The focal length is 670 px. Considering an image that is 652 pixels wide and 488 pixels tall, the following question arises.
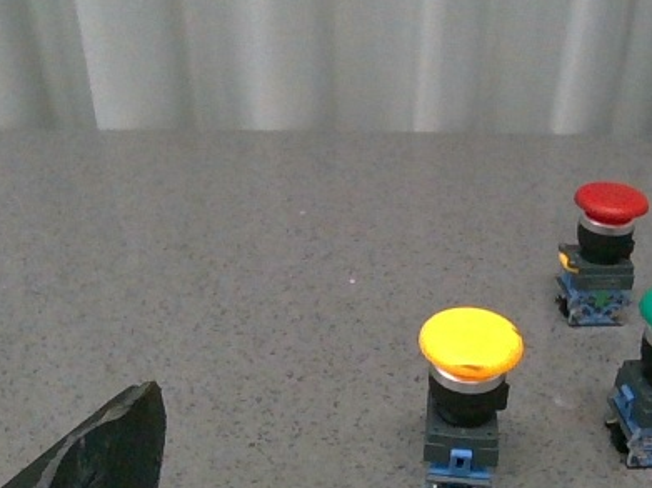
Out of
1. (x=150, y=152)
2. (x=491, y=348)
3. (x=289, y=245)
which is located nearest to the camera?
(x=491, y=348)

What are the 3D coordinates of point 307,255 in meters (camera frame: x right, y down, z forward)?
(-0.012, 0.008, 0.450)

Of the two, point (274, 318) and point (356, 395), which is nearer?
point (356, 395)

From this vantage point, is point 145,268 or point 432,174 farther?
point 432,174

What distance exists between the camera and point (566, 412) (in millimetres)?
311

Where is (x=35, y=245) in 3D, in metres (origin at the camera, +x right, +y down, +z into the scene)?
(-0.199, 0.001, 0.470)

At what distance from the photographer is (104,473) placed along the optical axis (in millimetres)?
80

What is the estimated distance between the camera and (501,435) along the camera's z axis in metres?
0.300

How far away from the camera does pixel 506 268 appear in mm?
429

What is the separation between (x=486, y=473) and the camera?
0.842ft

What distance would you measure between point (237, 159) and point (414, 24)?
0.207 metres

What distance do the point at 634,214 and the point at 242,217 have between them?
0.278 meters

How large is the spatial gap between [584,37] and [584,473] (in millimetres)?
461

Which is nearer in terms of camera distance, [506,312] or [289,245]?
[506,312]

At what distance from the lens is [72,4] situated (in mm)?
647

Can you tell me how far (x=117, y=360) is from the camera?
0.355m

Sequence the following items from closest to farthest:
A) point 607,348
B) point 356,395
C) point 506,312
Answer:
1. point 356,395
2. point 607,348
3. point 506,312

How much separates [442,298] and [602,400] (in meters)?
0.114

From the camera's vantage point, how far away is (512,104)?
0.655 metres

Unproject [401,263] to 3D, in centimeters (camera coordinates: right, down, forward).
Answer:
(5.0, 1.3, 43.8)

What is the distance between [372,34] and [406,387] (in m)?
0.408

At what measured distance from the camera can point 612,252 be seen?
348 mm

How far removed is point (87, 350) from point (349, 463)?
0.531 ft
